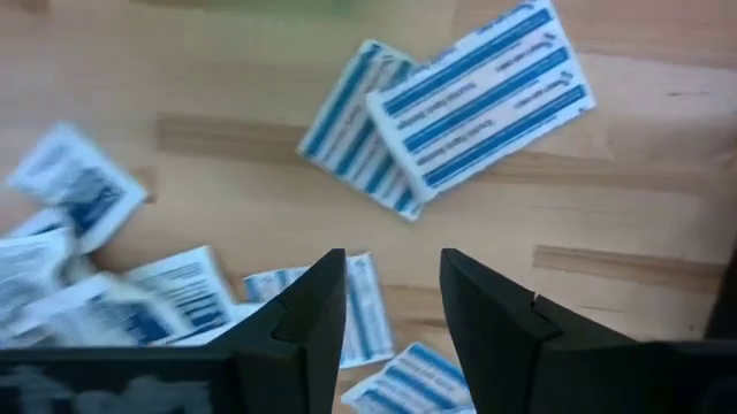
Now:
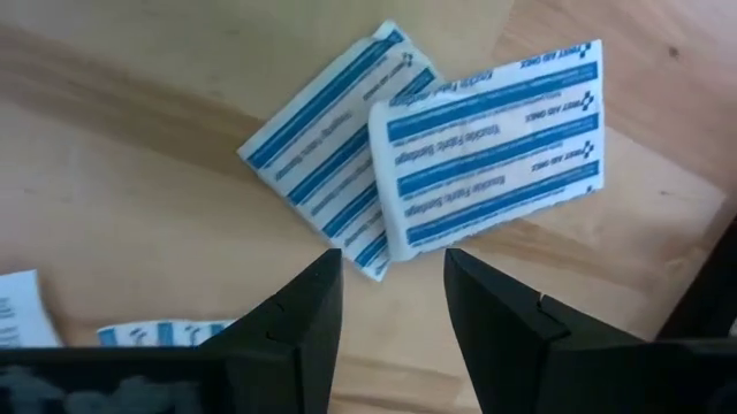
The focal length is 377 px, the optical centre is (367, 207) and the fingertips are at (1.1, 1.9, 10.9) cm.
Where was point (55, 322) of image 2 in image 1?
[225, 275]
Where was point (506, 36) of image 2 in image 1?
[458, 18]
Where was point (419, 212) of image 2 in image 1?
[428, 161]
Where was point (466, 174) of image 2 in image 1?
[458, 124]
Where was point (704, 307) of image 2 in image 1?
out of view
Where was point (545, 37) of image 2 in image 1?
[492, 6]
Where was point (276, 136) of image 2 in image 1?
[316, 134]
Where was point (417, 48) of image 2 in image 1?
[395, 50]
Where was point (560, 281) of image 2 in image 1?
[587, 198]
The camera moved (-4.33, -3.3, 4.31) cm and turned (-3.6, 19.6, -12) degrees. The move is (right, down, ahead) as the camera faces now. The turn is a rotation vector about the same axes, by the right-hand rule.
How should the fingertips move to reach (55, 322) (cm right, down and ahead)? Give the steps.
Match in image 1: (225, 275)
Lens distortion: small
With the camera's turn undone = (225, 275) rotated by (3.6, -19.6, 12) degrees = (39, 210)
Disparity in y = 210 − 322 = -112 px
Pixels from centre = 210 − 207 = 3 px
Depth = (focal length × move down − pixels from centre × move ahead) / disparity = (377 × (-3.3) − 3 × 4.31) / (-112) = (-1244.1 − 12.93) / (-112) = -1257.03 / (-112) = 11.2 cm
Right of the camera ≈ -9.4 cm
Down from the camera ≈ 3.5 cm
From the fingertips = (right, down, depth) − fingertips = (-9.4, 3.5, 11.2) − (1.1, 1.9, 10.9) = (-10.5, 1.6, 0.3) cm
Between the fingers? no
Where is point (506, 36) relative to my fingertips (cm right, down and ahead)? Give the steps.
Match in image 1: (458, 18)
Lens distortion: small
With the camera's turn undone = (458, 18) rotated by (3.6, -19.6, 12) degrees = (368, 6)
Disparity in x = 368 − 506 = -138 px
Pixels from centre = 368 − 367 = 1 px
Depth = (focal length × move right − pixels from centre × move ahead) / disparity = (377 × (-4.33) − 1 × 4.31) / (-138) = (-1632.41 − 4.31) / (-138) = -1636.72 / (-138) = 11.9 cm
Right of the camera = (x − centre x) × depth / focal length = (506 − 367) × 11.9 / 377 = 4.4 cm
Down from the camera = (y − centre y) × depth / focal length = (36 − 207) × 11.9 / 377 = -5.4 cm
From the fingertips = (right, down, depth) − fingertips = (4.4, -5.4, 11.9) − (1.1, 1.9, 10.9) = (3.3, -7.3, 1.0) cm
Between the fingers? no
